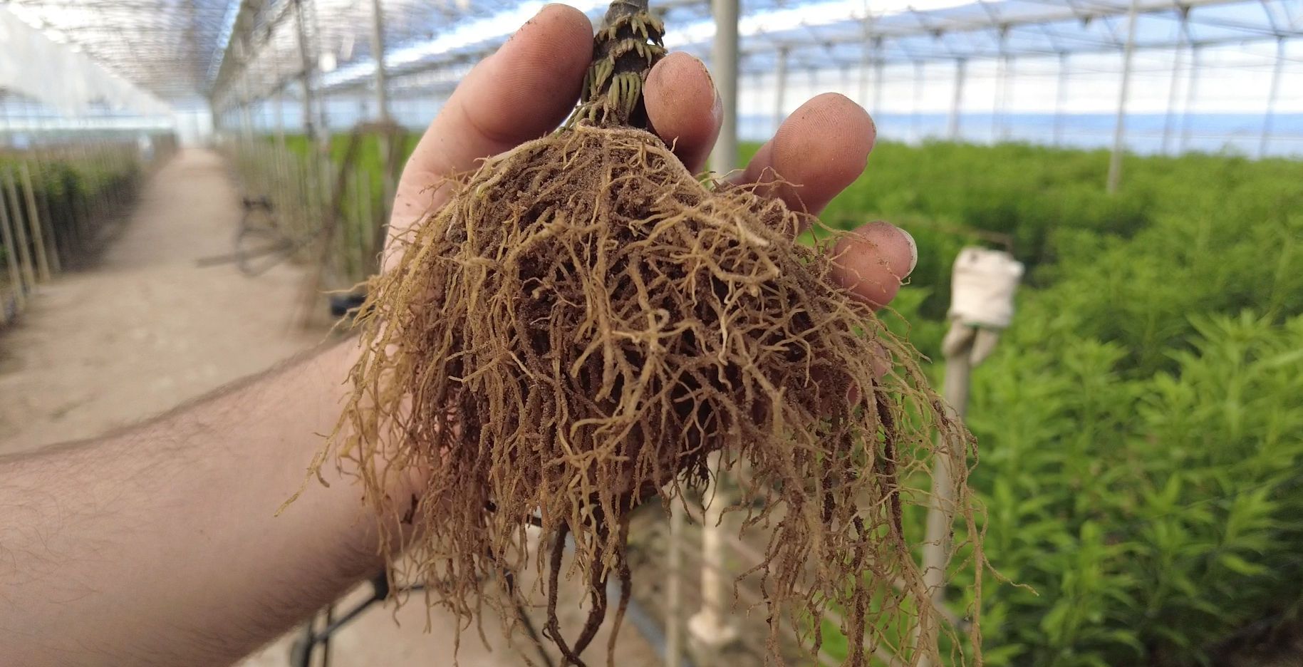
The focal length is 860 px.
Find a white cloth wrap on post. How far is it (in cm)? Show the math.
Location: (984, 287)
Edges: (976, 326), (992, 250)
Size in pixels = sqrt((992 - 976)^2 + (326 - 250)^2) = 78 px
Physical size: about 9.0 cm
Depth = focal length * physical size / size in pixels = 860 * 9.0 / 78 = 99.2 cm
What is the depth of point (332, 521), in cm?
87.5
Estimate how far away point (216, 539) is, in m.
0.825
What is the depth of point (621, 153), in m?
0.734
